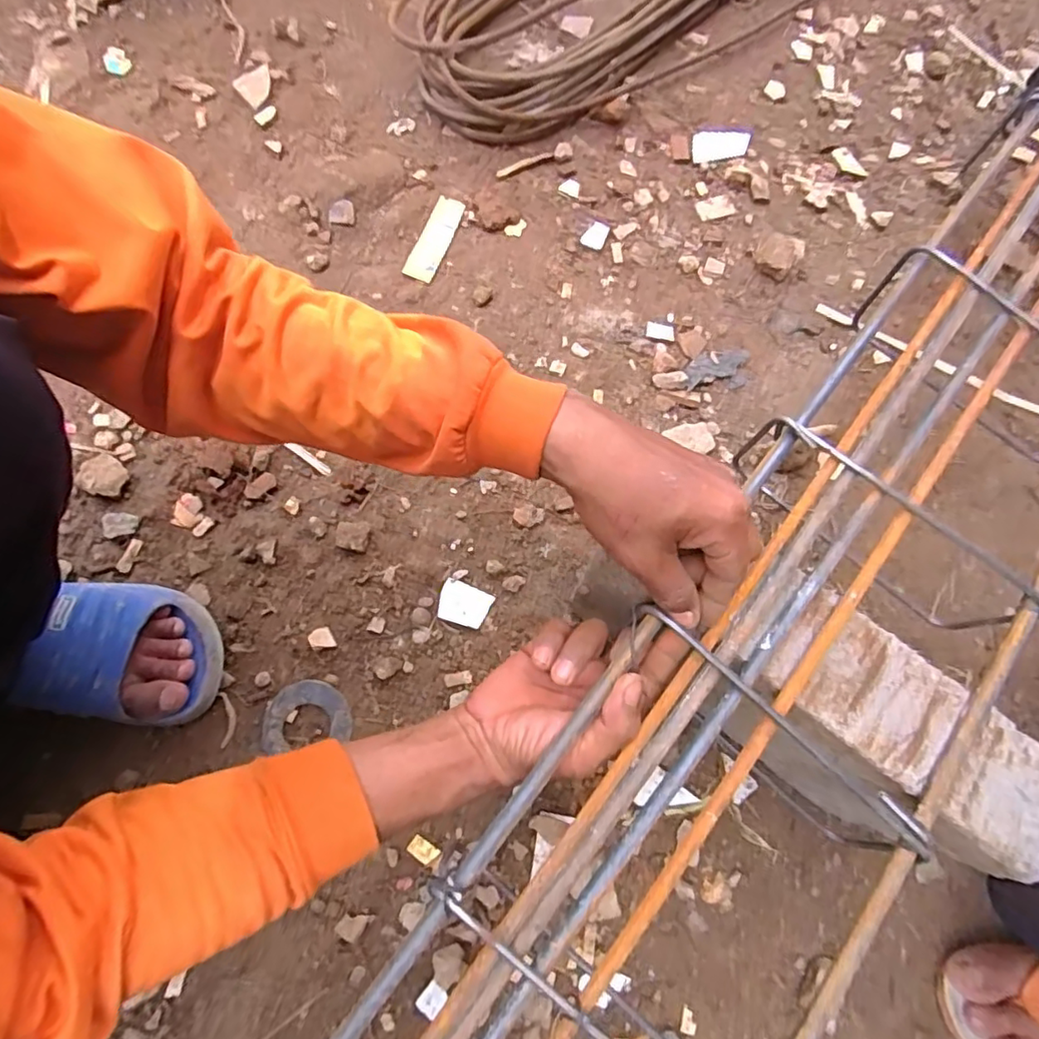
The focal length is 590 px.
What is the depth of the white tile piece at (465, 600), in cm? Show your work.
Endpoints: (439, 594), (486, 616)
Physical size ≈ 4.9 cm
Size in pixels = sqrt((486 - 439)^2 + (616 - 594)^2) = 52 px
Distance = focal length * physical size / size in pixels = 590 * 4.9 / 52 = 55.6 cm
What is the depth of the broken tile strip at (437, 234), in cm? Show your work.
Endpoints: (455, 199), (414, 280)
Physical size ≈ 10.1 cm
Size in pixels = sqrt((455 - 414)^2 + (280 - 199)^2) = 91 px
Distance = focal length * physical size / size in pixels = 590 * 10.1 / 91 = 65.5 cm
